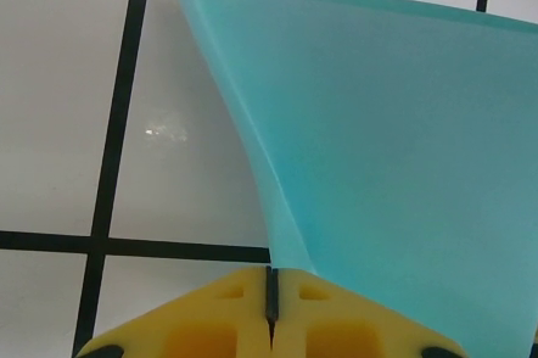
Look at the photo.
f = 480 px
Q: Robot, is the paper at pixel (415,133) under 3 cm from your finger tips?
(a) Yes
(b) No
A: b
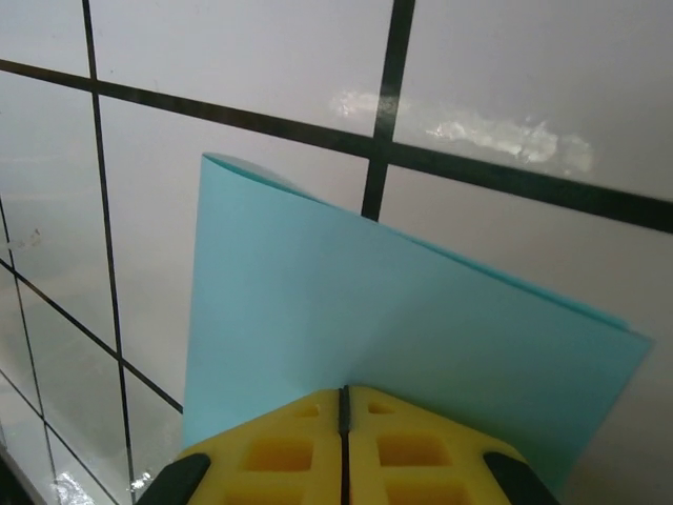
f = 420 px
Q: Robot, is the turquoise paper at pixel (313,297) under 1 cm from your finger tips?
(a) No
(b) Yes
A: a
